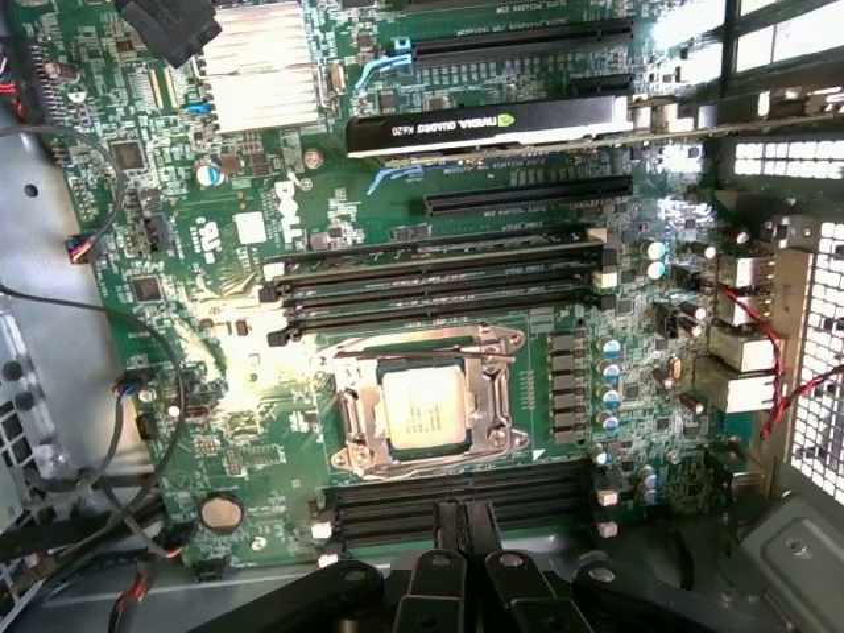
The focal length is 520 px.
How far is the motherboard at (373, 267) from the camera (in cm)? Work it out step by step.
True span: about 28.5 cm
Opposite edges: (98, 286), (712, 244)
Span in the image = sqrt((712 - 98)^2 + (286 - 244)^2) = 615 px
Distance = focal length * true span / span in the image = 520 * 28.5 / 615 = 24.1 cm
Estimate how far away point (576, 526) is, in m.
0.291
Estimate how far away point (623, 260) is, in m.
0.245
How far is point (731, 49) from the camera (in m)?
0.218
